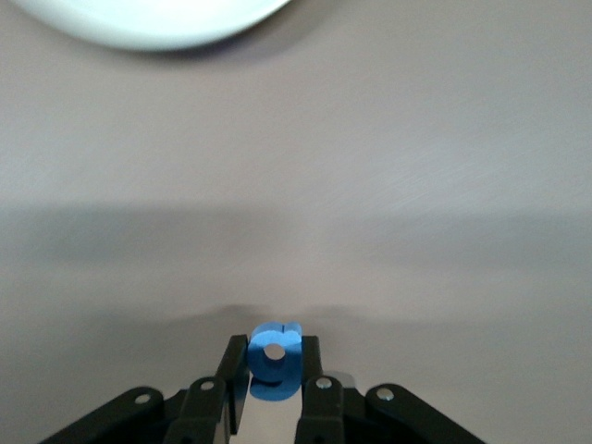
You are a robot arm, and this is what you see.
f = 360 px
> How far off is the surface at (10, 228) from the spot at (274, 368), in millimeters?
163 mm.
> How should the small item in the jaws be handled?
Keep a steady, gentle grip on it so that it doesn't slip out.
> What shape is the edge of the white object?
Curved and rounded
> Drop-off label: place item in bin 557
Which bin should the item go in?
The item should go in bin 557.
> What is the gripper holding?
The gripper is holding a small blue object with a round hole in it.
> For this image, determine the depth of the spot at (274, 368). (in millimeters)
148 mm.
